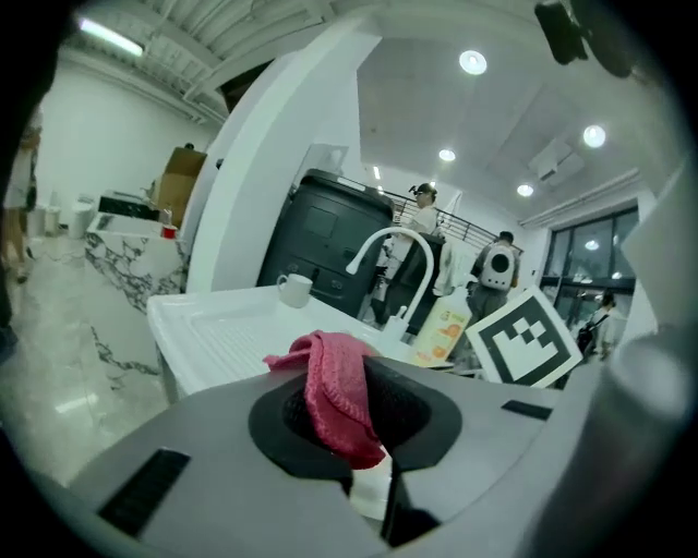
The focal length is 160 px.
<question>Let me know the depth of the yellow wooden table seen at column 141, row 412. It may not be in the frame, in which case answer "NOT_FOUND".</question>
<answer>NOT_FOUND</answer>
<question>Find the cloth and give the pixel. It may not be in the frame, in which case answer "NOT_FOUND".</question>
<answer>column 337, row 396</answer>
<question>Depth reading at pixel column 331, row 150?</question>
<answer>Approximately 1882 mm.</answer>
